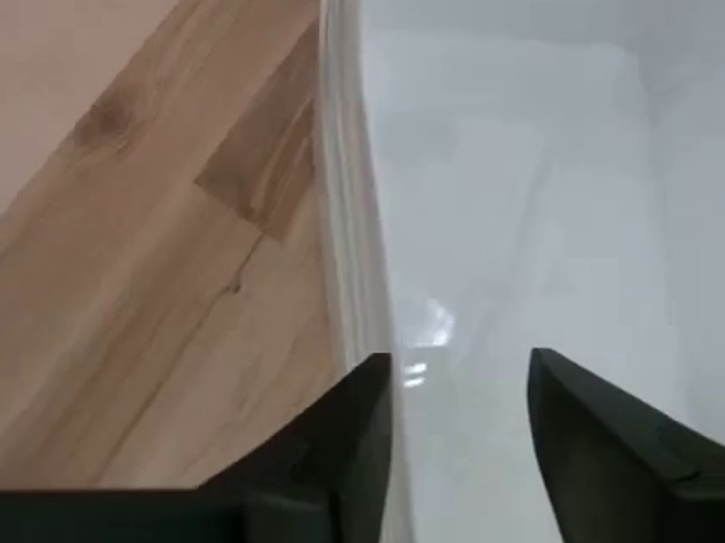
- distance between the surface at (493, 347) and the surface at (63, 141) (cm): 18.0
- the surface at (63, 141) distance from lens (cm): 20.3
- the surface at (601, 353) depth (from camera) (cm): 23.4
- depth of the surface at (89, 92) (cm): 20.6
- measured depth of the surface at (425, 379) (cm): 21.6
